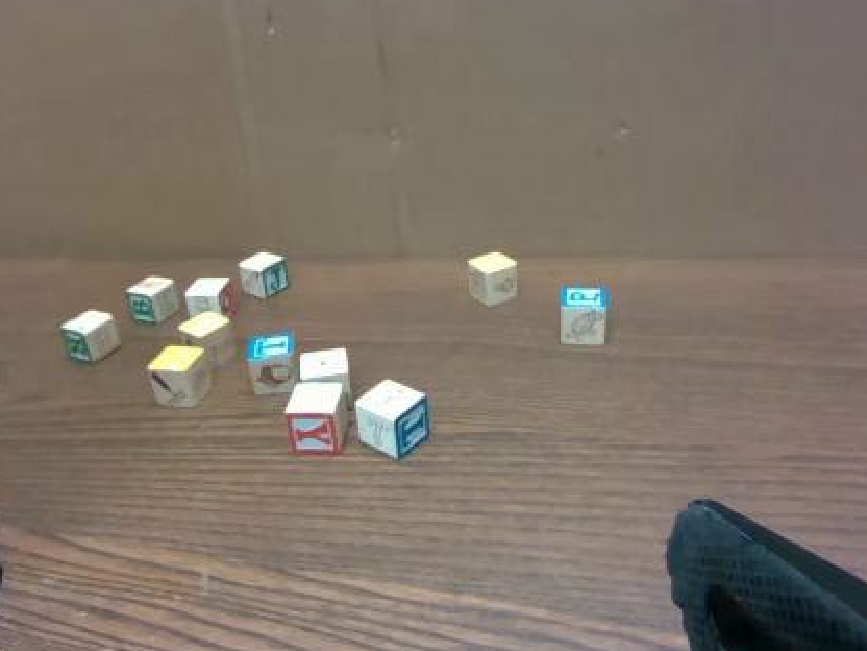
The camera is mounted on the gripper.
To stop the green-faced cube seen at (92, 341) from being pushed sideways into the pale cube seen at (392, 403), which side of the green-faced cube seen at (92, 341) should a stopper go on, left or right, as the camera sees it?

right

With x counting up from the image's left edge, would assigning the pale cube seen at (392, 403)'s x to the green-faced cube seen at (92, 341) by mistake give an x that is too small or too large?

too large

